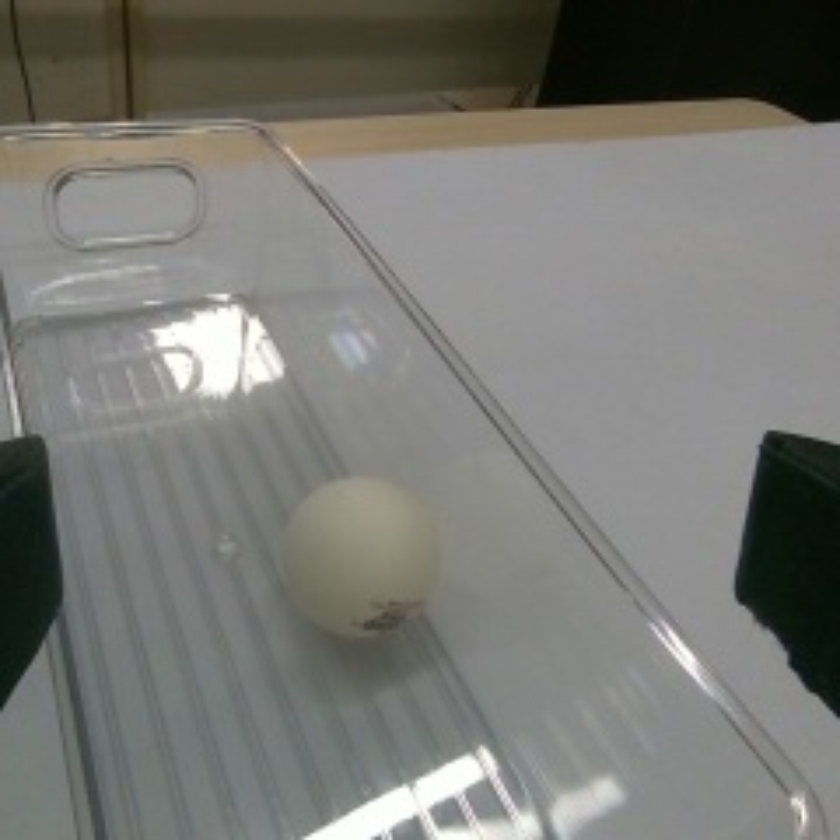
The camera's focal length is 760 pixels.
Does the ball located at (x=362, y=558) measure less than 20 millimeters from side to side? Nope.
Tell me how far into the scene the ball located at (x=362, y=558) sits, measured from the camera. 181 millimeters.
